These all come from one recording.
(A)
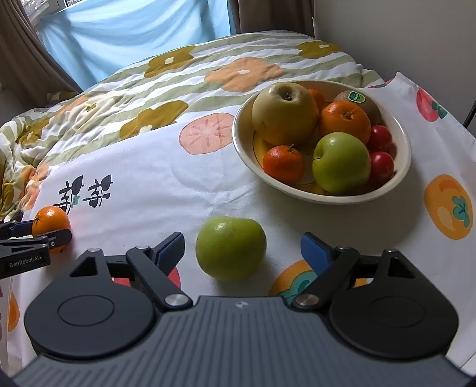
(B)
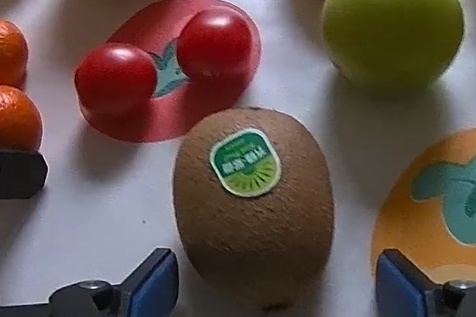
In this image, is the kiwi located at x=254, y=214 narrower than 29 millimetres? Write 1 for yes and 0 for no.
0
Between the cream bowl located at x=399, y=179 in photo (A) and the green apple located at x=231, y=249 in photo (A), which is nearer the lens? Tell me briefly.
the green apple
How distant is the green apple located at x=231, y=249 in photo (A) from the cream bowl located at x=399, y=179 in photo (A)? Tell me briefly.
Looks like 160 millimetres.
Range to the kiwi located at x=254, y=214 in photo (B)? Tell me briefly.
Close to 145 millimetres.
